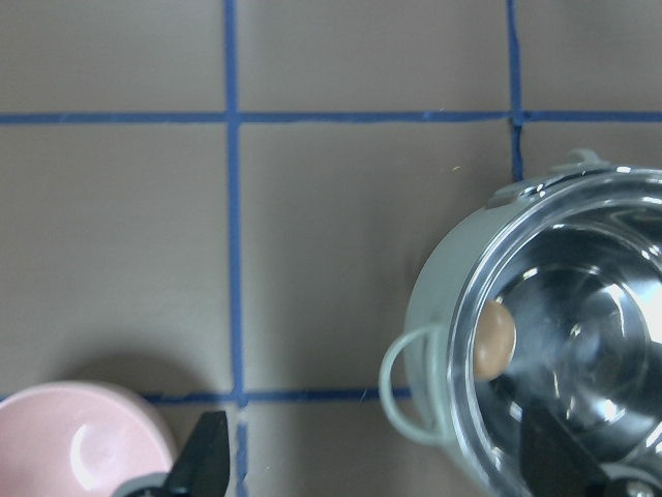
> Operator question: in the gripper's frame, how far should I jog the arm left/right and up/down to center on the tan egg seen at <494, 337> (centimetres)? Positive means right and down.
9.8, 2.2
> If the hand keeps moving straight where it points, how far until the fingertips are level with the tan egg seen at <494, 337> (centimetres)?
17.2
